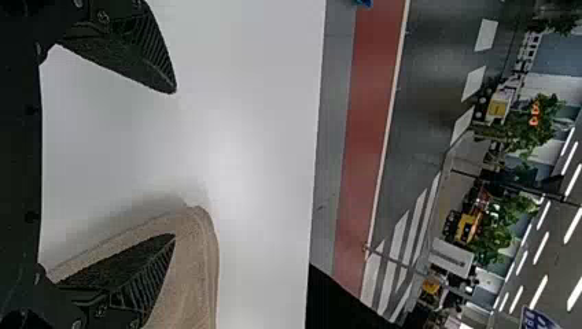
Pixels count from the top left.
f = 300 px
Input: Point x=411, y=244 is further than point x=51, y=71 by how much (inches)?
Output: About 213.4 in further away.
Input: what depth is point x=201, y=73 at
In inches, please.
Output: Around 11.3 in.
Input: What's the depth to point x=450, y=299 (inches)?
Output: The depth is 317.8 in.
